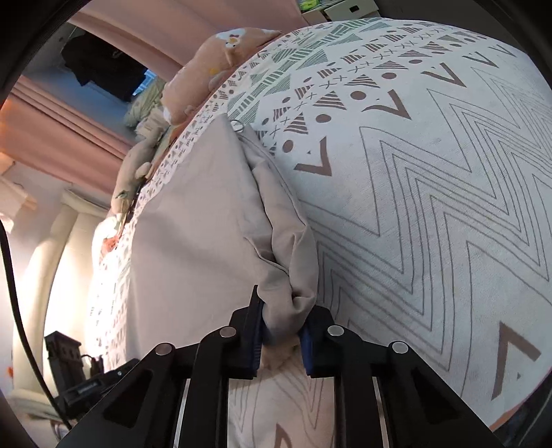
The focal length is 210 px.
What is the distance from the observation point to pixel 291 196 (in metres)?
0.142

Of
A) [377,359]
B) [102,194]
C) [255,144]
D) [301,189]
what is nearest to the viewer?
[377,359]

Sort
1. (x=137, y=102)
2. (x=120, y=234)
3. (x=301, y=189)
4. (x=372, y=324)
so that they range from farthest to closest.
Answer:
1. (x=137, y=102)
2. (x=120, y=234)
3. (x=301, y=189)
4. (x=372, y=324)

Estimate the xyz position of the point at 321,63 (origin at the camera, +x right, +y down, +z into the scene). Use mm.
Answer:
(68, -277, 248)

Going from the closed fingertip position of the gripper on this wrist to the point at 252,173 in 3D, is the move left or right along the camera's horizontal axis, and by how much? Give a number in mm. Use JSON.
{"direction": "left", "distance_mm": 24}

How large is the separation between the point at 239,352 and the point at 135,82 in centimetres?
230.5

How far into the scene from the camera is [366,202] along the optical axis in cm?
12.8

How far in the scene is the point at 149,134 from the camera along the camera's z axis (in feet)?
3.821

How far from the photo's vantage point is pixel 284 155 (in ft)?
0.666

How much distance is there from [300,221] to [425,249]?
0.248 feet

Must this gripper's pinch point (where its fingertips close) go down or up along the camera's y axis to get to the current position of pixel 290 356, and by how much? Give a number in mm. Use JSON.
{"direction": "down", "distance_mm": 43}

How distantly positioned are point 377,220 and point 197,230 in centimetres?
17.2

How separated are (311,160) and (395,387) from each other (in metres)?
0.170

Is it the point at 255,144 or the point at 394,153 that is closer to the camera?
the point at 394,153

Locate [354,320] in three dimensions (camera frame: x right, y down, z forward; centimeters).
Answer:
(4.3, 4.8, 11.0)

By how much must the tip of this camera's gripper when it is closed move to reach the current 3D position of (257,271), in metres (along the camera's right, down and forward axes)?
(-0.013, -0.018, -0.014)

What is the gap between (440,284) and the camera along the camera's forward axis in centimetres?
8.9

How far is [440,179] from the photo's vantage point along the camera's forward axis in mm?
102

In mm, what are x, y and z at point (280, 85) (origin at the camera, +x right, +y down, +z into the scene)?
(3, -271, 307)

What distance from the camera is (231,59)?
0.658 metres

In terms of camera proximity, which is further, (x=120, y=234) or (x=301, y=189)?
(x=120, y=234)

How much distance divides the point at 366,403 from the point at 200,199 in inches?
9.23

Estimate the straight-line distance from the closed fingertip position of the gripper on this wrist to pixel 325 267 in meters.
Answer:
0.034

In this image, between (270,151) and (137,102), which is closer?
(270,151)

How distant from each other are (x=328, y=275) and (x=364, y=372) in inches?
3.02

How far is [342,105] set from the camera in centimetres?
17.5

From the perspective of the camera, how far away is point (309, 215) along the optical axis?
0.511 ft
